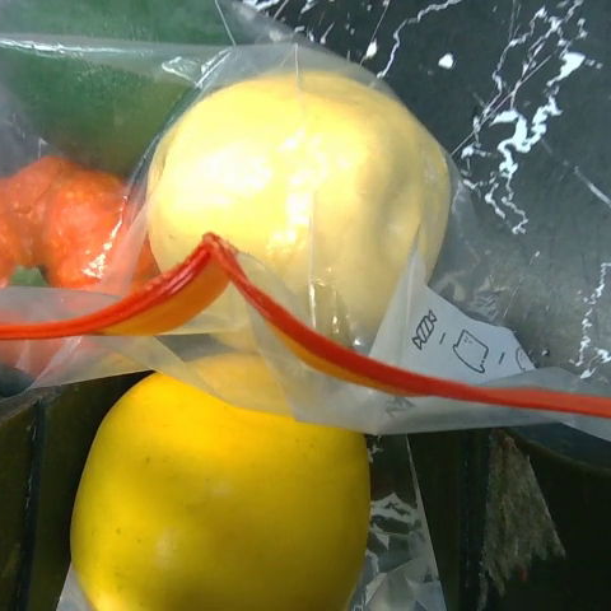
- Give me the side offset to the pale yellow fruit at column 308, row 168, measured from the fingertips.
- right: 1.3 cm
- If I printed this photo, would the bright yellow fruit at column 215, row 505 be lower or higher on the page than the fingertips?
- lower
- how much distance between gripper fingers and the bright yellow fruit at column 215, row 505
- 5.7 cm
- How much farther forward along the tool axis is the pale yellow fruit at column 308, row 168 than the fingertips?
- 1.4 cm
